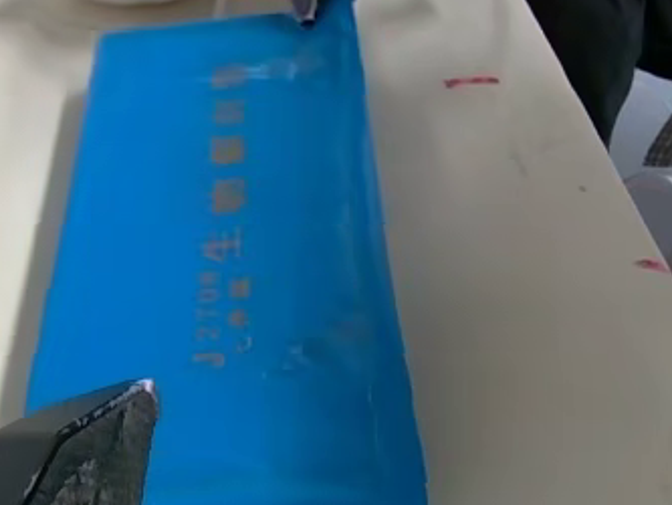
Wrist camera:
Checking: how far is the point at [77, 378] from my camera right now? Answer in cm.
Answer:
16.7 cm
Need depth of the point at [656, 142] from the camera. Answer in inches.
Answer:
36.6 in
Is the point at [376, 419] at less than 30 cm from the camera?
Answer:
yes
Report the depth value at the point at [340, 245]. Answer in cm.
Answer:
19.8 cm
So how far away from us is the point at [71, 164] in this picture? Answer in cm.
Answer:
24.6 cm
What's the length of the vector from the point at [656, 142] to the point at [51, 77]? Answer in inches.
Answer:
31.8 in
